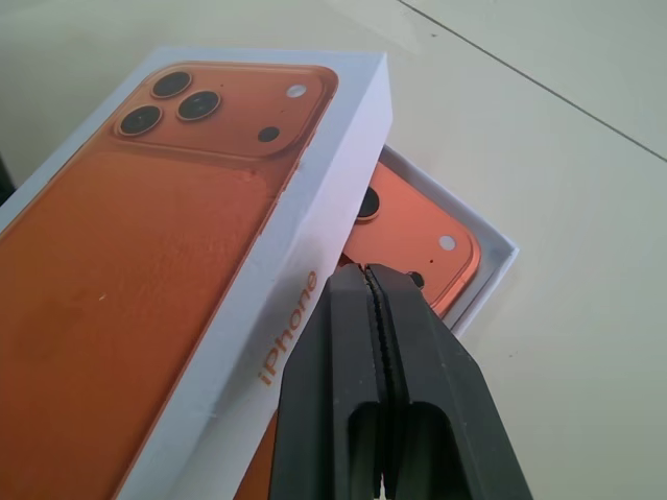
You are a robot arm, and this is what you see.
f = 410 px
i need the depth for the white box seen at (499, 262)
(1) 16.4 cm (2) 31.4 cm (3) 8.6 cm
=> 1
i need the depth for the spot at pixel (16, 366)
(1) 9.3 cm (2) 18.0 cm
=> 1
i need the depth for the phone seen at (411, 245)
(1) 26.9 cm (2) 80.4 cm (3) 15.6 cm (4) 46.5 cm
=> 3
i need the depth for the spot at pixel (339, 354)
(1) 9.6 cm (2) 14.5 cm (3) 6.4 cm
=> 3
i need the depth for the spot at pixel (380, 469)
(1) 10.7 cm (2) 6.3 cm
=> 2
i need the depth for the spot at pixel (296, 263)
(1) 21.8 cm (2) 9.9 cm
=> 2
